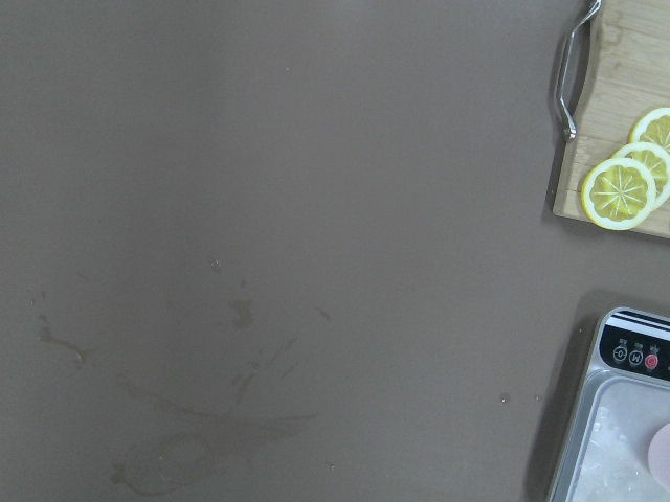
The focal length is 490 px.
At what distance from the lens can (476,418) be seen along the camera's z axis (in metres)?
0.41

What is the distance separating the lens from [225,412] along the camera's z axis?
0.39 m

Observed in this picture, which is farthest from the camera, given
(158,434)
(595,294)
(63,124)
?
(595,294)

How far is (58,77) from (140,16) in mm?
77

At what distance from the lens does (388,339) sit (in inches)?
15.79

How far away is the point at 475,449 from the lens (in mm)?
415

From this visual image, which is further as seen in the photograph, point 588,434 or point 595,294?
point 595,294

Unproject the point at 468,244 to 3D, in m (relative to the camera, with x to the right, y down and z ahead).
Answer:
(0.109, -0.008, 0.401)

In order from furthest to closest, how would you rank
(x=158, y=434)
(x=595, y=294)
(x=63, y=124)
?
1. (x=595, y=294)
2. (x=158, y=434)
3. (x=63, y=124)

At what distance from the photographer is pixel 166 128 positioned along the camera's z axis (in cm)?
37.3

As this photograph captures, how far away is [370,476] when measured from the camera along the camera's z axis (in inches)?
16.07

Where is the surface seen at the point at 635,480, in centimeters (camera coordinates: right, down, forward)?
(24.1, 18.2, 38.8)

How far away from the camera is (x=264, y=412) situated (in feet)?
1.30

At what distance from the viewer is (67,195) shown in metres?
0.37

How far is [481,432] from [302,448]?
0.15 metres

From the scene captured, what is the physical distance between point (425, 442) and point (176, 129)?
0.33m

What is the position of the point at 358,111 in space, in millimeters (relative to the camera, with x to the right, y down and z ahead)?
(18, -113, 385)

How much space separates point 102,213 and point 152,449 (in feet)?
0.63

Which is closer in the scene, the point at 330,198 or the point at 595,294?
the point at 330,198

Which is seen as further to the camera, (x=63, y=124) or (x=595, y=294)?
(x=595, y=294)

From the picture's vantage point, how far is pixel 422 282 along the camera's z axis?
0.40 meters

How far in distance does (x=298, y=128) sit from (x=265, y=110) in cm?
2.9
